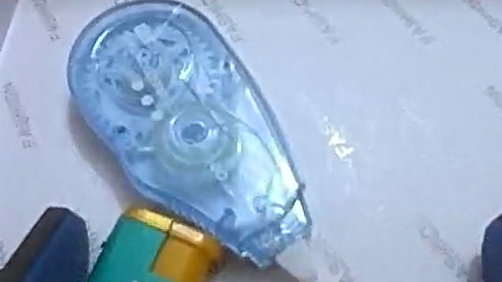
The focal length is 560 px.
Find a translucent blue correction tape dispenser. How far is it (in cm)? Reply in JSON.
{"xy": [159, 85], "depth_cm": 13.1}
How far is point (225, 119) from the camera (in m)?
0.128
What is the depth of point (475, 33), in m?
0.159
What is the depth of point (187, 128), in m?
0.126
